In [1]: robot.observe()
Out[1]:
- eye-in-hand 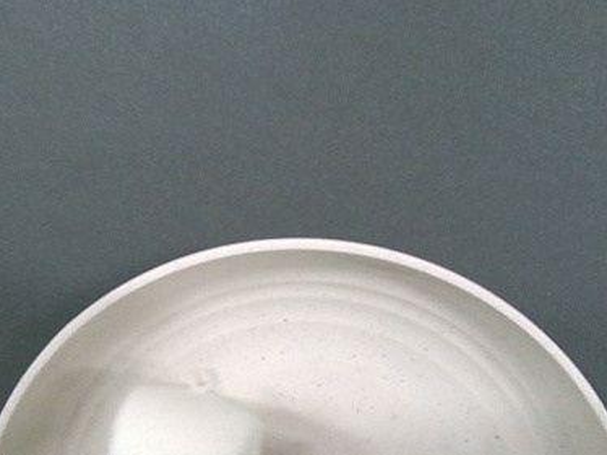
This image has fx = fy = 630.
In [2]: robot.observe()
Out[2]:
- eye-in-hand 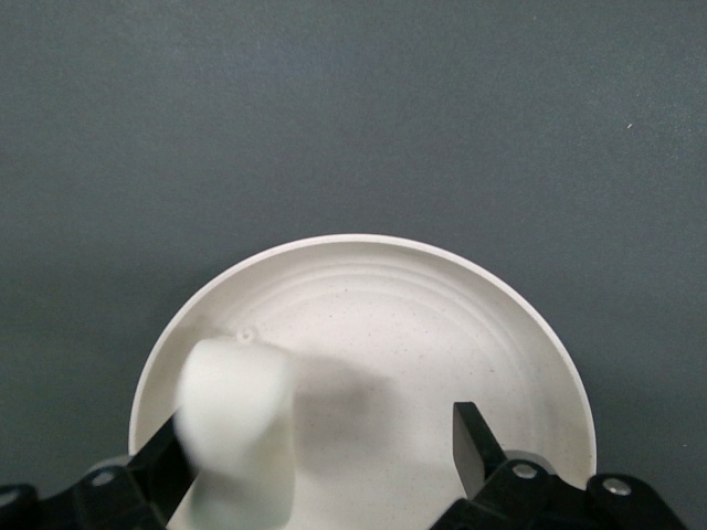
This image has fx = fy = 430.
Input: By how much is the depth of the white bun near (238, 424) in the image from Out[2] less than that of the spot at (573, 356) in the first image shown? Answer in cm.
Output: 6.1 centimetres
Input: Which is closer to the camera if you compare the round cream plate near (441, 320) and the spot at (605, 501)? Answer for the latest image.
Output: the spot at (605, 501)
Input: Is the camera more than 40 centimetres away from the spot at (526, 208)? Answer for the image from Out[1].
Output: no
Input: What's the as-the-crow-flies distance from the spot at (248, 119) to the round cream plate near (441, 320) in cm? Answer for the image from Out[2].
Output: around 12.8 centimetres
